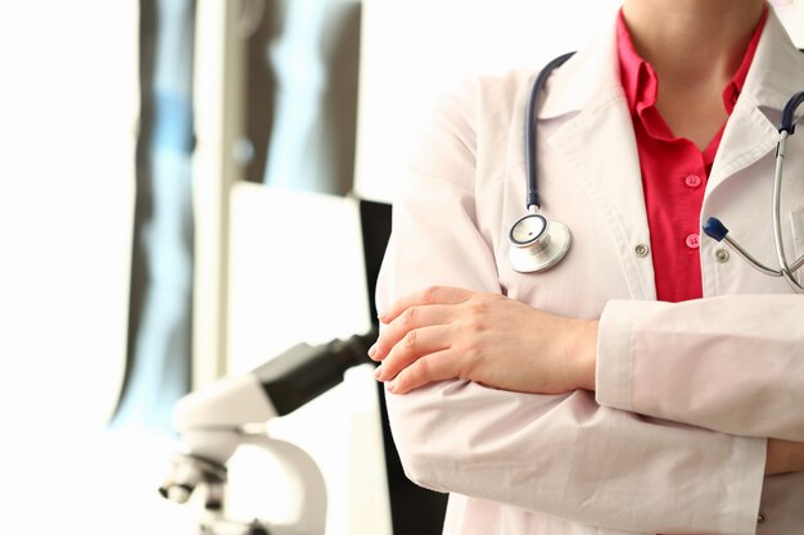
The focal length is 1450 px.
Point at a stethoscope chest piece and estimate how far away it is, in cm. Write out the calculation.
Pixel: (537, 244)
Edges: (509, 258), (568, 229)
Size in the image = sqrt((568 - 509)^2 + (258 - 229)^2) = 66 px
Actual size: about 4.9 cm
Distance from the camera = focal length * actual size / size in the image = 1450 * 4.9 / 66 = 107.7 cm
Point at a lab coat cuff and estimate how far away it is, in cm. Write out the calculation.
Pixel: (615, 356)
Edges: (613, 407), (618, 300)
Size in the image = sqrt((618 - 613)^2 + (407 - 300)^2) = 107 px
Actual size: about 7.5 cm
Distance from the camera = focal length * actual size / size in the image = 1450 * 7.5 / 107 = 101.6 cm
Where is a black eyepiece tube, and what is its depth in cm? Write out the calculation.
Pixel: (311, 370)
Edges: (265, 391), (376, 336)
Size in the image = sqrt((376 - 265)^2 + (391 - 336)^2) = 124 px
Actual size: about 11.7 cm
Distance from the camera = focal length * actual size / size in the image = 1450 * 11.7 / 124 = 136.8 cm
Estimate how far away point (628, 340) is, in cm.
101.4
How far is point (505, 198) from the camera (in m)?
1.138
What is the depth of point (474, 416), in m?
1.049
